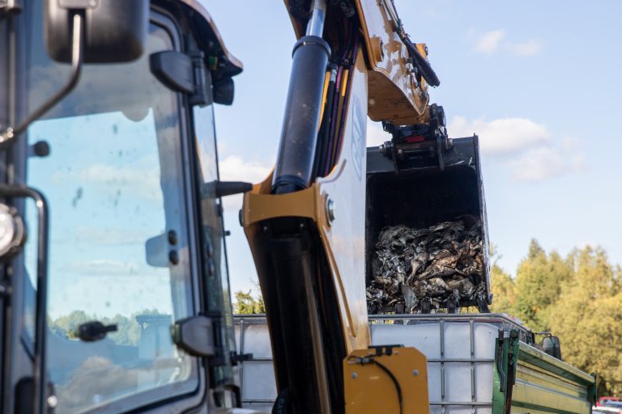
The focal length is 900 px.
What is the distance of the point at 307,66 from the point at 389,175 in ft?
15.3

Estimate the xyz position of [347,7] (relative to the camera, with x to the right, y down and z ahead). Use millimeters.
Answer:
(167, -905, 4115)

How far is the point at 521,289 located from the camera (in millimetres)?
45407

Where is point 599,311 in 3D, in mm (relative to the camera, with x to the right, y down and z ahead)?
(10581, 3848, 33345)

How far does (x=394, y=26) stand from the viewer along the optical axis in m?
4.87

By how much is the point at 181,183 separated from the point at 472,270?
19.7 feet

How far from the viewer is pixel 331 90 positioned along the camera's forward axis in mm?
3899

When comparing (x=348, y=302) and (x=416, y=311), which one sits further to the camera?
(x=416, y=311)

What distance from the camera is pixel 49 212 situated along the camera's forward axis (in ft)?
6.12

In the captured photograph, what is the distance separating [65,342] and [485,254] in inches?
257

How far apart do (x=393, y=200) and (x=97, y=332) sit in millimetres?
6729

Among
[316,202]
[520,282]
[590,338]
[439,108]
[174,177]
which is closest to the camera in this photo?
[174,177]

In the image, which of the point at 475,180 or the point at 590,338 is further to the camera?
the point at 590,338

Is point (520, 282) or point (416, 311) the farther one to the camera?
point (520, 282)

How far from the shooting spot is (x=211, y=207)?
2.51 metres

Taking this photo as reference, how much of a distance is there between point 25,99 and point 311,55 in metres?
2.10

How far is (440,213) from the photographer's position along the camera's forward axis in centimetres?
851

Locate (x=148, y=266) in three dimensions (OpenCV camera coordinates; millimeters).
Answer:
(-395, 145, 2187)

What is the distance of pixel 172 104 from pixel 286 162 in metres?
1.08

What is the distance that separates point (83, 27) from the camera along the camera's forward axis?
4.98 feet

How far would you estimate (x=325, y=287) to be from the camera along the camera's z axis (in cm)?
343

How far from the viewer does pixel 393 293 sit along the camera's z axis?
25.4 feet

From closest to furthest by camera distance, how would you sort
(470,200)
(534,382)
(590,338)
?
(534,382) < (470,200) < (590,338)
